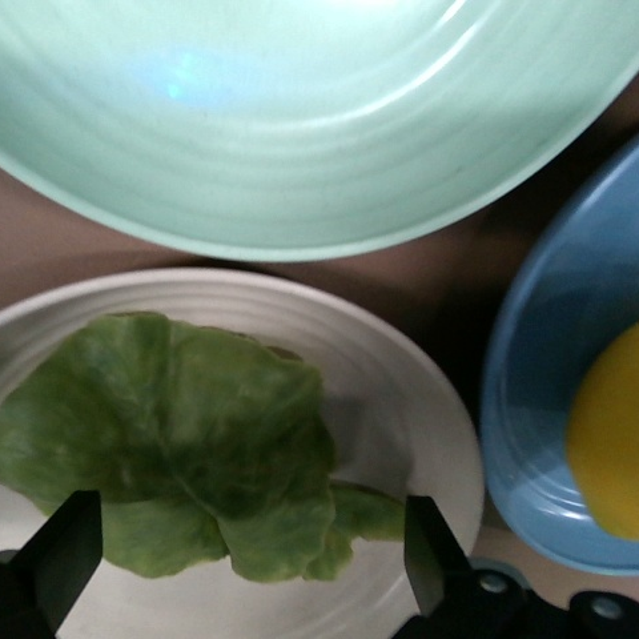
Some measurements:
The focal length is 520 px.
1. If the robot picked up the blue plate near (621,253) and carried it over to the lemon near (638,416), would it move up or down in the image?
down
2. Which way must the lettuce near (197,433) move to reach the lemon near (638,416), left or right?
right
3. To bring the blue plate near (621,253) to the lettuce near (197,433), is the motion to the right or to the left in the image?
left
